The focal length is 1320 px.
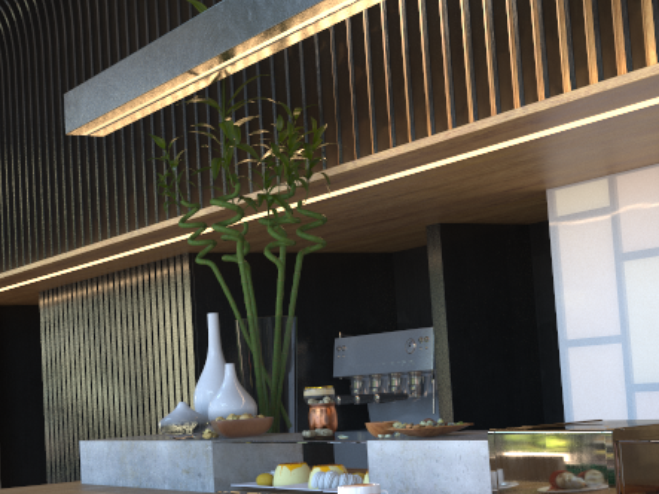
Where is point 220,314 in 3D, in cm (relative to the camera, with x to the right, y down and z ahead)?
(-53, 33, 649)

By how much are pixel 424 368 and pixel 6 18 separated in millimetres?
2946

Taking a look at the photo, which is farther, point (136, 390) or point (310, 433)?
point (136, 390)

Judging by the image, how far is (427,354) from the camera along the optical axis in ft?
19.7

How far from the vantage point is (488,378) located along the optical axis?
5936 millimetres

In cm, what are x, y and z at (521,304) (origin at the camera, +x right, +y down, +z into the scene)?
(89, 26, 609)

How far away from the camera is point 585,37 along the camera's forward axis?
3.48 m

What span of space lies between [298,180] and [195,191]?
940 millimetres

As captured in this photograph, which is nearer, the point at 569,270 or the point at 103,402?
the point at 569,270

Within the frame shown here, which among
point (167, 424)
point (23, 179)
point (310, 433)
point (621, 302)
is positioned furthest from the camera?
point (23, 179)

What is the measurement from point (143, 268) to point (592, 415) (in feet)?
9.39

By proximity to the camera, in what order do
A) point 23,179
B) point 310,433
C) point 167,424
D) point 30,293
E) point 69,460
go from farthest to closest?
point 30,293 > point 69,460 > point 23,179 > point 167,424 > point 310,433

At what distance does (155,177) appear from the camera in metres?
5.55

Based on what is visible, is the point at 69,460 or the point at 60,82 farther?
the point at 69,460

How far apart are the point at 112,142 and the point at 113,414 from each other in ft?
5.95

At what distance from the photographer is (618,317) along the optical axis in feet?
15.5

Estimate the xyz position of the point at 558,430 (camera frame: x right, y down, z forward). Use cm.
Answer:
(45, 36, 262)

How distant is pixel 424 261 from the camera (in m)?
6.85

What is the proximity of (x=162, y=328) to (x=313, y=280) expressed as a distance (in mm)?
804

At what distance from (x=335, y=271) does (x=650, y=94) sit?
11.9ft

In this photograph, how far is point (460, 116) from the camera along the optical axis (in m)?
3.87

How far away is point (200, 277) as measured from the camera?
21.2 feet

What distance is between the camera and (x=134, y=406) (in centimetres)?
694
